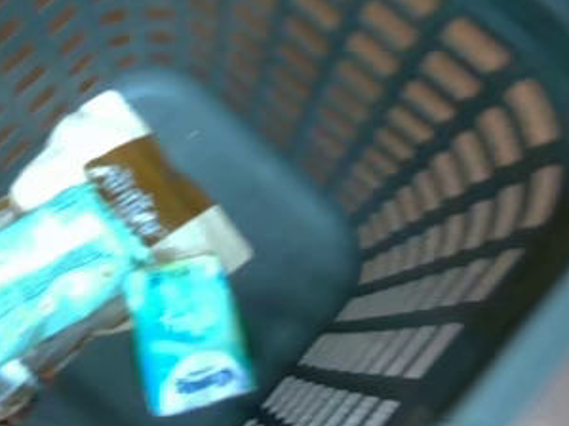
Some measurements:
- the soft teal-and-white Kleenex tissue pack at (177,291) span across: 51 millimeters
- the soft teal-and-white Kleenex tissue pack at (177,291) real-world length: 73 millimeters
